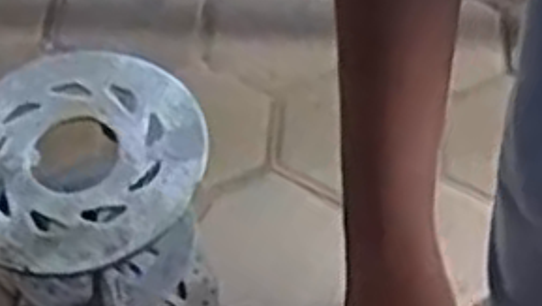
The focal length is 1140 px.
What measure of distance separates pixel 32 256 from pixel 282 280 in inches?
14.29

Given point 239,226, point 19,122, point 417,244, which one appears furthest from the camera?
point 239,226

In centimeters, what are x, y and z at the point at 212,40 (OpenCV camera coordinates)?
(-7.6, -14.7, 149.2)

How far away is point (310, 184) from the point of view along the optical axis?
4.540 ft

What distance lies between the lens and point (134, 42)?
59.77 inches

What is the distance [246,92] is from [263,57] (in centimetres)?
6.1

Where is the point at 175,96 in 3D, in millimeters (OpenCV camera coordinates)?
(-92, -54, 1104)

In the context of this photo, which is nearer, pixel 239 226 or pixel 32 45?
pixel 239 226

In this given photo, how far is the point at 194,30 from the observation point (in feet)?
4.987

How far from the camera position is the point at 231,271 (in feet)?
4.263

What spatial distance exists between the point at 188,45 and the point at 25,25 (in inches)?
8.49

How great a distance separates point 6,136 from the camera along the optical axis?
1.079 meters

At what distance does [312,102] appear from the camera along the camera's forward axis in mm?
1453

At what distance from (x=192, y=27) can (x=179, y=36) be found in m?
0.022

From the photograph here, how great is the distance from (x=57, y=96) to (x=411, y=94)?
0.636 m

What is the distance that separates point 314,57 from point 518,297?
576 mm

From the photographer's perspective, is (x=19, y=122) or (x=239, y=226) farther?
(x=239, y=226)

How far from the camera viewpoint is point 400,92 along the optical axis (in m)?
0.535

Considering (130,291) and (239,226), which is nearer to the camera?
(130,291)

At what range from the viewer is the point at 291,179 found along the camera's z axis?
1.392m

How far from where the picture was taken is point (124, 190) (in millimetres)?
1040

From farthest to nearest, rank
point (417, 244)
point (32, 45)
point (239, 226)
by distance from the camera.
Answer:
point (32, 45) → point (239, 226) → point (417, 244)

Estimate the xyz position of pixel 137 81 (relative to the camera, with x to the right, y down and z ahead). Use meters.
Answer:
(-0.129, -0.069, 1.116)
